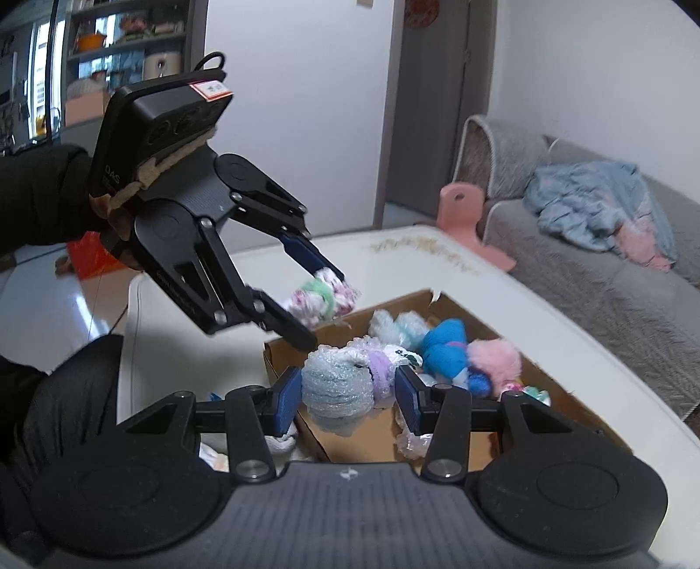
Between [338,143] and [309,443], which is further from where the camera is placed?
[338,143]

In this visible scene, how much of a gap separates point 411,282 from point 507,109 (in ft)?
6.078

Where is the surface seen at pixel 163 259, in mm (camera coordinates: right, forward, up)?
(-105, 161, 22)

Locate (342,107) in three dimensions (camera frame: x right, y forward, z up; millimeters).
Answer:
(-32, 1283, 856)

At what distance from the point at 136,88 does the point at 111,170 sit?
0.053 meters

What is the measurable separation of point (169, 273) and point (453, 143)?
220.1cm

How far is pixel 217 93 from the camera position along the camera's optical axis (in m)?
0.167

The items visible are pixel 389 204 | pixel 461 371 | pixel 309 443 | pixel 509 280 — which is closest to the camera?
pixel 309 443

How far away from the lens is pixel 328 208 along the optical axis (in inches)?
60.69

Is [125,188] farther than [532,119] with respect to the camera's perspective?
No

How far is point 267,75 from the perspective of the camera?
104.0 centimetres

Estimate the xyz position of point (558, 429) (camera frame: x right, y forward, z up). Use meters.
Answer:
(0.054, 0.065, -0.034)

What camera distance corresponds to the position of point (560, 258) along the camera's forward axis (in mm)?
997

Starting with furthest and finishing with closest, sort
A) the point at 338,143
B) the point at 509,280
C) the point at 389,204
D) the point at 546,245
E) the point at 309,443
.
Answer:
the point at 389,204
the point at 338,143
the point at 546,245
the point at 509,280
the point at 309,443

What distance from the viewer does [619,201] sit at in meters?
0.986

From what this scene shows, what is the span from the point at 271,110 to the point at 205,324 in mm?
1264

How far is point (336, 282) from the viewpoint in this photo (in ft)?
0.801

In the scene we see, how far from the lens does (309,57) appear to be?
107.5cm

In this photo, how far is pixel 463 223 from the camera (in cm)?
124.6

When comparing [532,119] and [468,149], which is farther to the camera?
[532,119]

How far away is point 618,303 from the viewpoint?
81.2cm

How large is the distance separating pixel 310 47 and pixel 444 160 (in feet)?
4.211

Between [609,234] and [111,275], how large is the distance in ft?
7.809
